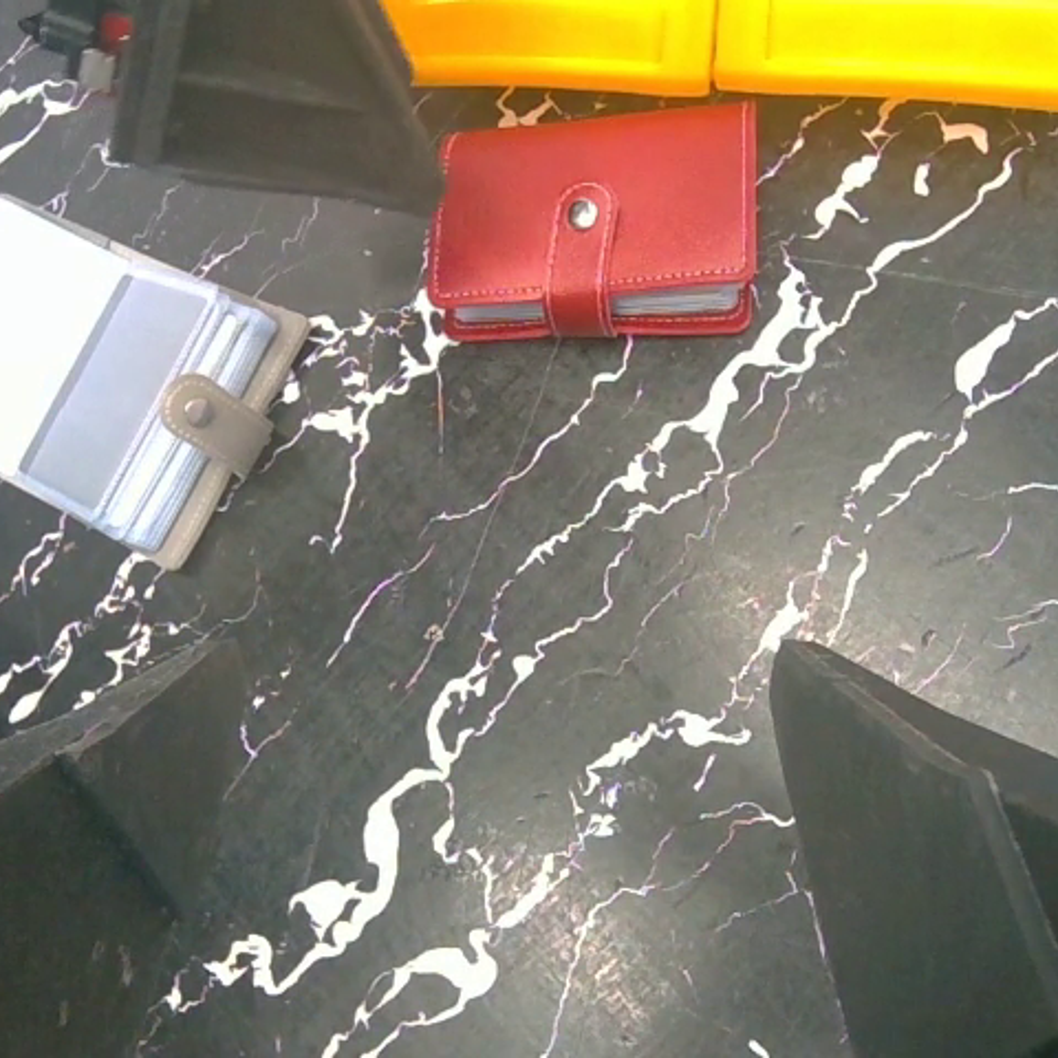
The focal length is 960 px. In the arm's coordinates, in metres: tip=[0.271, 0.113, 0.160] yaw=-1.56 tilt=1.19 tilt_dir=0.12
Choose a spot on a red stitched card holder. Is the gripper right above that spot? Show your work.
Red stitched card holder: at (596, 210)
Going straight down, the gripper lands at: (636, 741)
Gap right in the image ≈ 0.001 m
Gap up in the image ≈ 0.159 m
Image right, in the arm's axes = (cos(yaw), sin(yaw)) = (cos(-1.56), sin(-1.56)) = (0.011, -1.000)
Image up, in the arm's axes = (-sin(yaw), cos(yaw)) = (1.000, 0.011)
Move = gap right · image right + gap up · image up = 0.001 · (0.011, -1.000) + 0.159 · (1.000, 0.011) = (0.159, 0.001) m
Goal = tip + move = (0.271, 0.113) + (0.159, 0.001) = (0.430, 0.114) m
Length of the move = √(0.159² + 0.001²) = 0.159 m
Lined up (within 0.02 m)? 0.159 ≥ 0.02, so no
